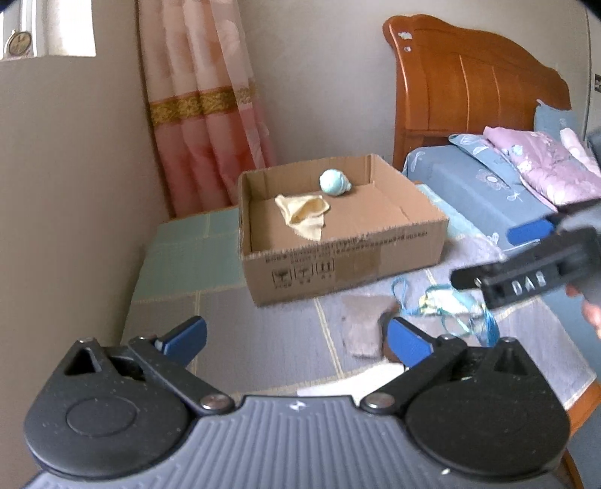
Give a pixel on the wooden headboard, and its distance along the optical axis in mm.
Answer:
(462, 82), 955 mm

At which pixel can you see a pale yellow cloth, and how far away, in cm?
[302, 215], 43.0 cm

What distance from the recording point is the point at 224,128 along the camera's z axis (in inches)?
26.70

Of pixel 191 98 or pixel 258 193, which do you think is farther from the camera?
pixel 191 98

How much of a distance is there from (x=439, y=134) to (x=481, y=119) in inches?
12.26

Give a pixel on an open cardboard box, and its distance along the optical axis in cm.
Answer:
[337, 258], 30.7 cm

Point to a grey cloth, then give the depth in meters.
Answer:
(362, 328), 0.267 meters

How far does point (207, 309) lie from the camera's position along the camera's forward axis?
0.333 m

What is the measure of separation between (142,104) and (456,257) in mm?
762

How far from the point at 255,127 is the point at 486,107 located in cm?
116.1

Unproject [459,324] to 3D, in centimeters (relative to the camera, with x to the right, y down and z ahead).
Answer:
(17.2, 7.5, 25.4)

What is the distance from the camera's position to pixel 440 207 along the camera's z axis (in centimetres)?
48.0

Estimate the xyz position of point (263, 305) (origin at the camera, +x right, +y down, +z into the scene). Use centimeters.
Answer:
(-4.0, 6.1, 32.9)

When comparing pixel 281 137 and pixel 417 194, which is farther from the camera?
pixel 281 137

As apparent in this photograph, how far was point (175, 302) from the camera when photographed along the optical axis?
1.130 feet

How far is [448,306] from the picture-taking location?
280 mm

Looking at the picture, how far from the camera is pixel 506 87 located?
0.982 metres

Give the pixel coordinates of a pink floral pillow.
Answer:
(545, 162)

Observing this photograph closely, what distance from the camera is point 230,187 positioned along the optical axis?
763 millimetres

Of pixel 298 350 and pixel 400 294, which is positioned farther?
pixel 400 294

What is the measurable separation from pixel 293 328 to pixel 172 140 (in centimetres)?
60.7

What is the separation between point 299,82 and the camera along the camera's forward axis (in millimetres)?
1002

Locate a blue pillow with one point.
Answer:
(490, 156)
